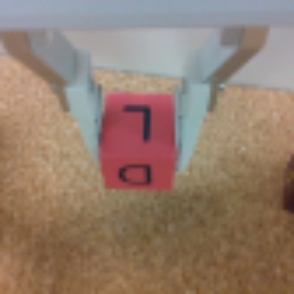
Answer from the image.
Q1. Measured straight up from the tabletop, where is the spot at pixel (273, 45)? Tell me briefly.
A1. Its height is 3.9 centimeters.

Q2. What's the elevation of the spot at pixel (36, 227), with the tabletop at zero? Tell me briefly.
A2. It's 0.0 centimeters up.

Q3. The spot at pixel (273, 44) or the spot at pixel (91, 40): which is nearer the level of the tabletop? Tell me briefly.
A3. The spot at pixel (91, 40) is lower.

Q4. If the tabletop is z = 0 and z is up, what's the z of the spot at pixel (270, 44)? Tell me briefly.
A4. It's 4.0 centimeters up.

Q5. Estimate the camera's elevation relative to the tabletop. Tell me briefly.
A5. It's 23.2 centimeters up.

